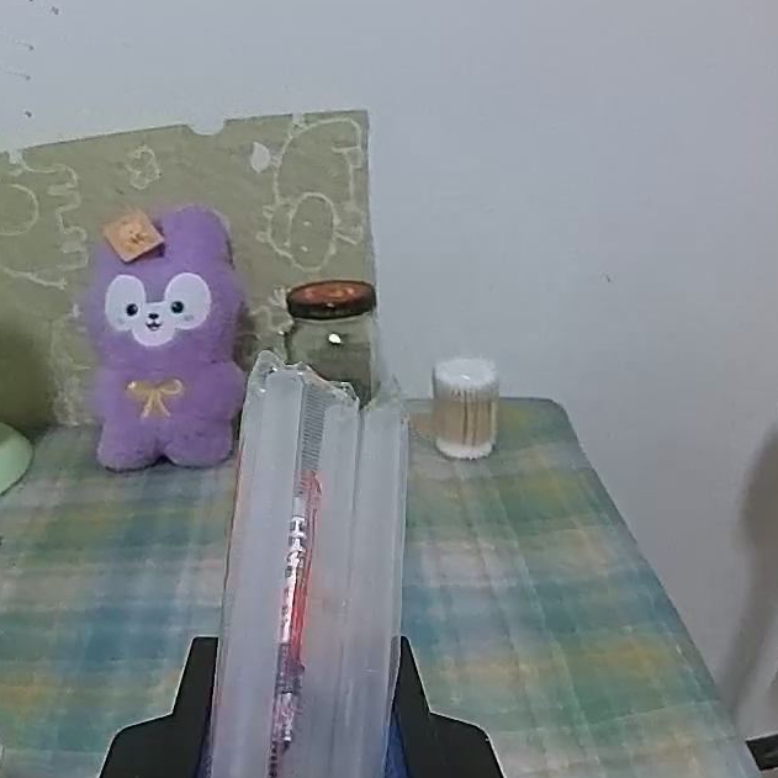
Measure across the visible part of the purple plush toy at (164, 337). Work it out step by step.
True span ~ 21.2 cm
Edge pixels: (157, 219), (172, 461)
Span in the image = sqrt((172 - 157)**2 + (461 - 219)**2) = 242 px
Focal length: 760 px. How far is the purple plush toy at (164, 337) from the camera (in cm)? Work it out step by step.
Distance = focal length * true span / span in the image = 760 * 21.2 / 242 = 66.6 cm
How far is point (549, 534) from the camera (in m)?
0.515
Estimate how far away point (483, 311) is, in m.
0.688
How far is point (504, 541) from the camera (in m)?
0.513
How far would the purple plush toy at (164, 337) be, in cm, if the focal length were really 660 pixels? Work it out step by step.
Distance = focal length * true span / span in the image = 660 * 21.2 / 242 = 57.8 cm
